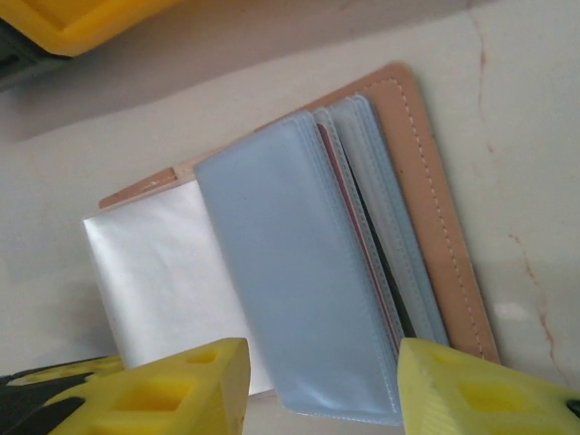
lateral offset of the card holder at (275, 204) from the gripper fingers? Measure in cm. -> 1.5 to the left
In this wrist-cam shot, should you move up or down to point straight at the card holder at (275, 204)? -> up
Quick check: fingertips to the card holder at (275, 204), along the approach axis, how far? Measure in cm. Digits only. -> 4.2
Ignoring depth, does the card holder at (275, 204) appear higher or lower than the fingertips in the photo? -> higher
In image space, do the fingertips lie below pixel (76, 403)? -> no
